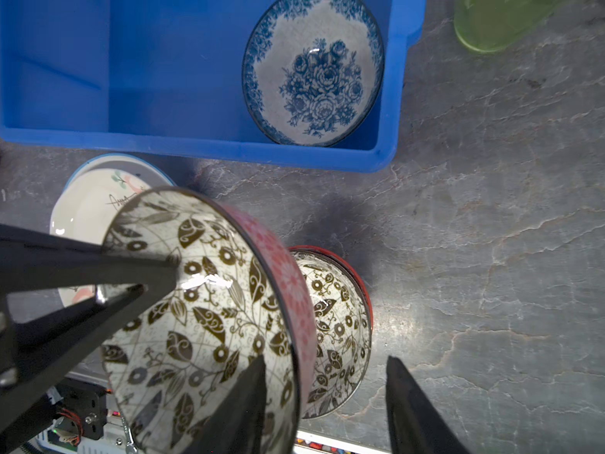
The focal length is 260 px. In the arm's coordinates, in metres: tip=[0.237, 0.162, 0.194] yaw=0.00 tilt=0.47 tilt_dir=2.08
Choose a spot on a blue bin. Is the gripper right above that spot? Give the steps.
Blue bin: pixel (116, 75)
Spot straight below the gripper: (322, 373)
Gap right in the image: about -0.301 m
Gap up in the image: about 0.208 m
Image right, in the arm's axes = (cos(yaw), sin(yaw)) = (cos(0.00), sin(0.00)) = (1.000, 0.000)
Image up, in the arm's axes = (-sin(yaw), cos(yaw)) = (0.000, 1.000)
Move = gap right * image right + gap up * image up = -0.301 * (1.000, 0.000) + 0.208 * (0.000, 1.000) = (-0.301, 0.208) m
Target = tip + move = (0.237, 0.162) + (-0.301, 0.208) = (-0.064, 0.370) m
Distance to move = sqrt((-0.301)^2 + 0.208^2) = 0.366 m
Lined up (within 0.02 m)? 0.366 >= 0.02, so no
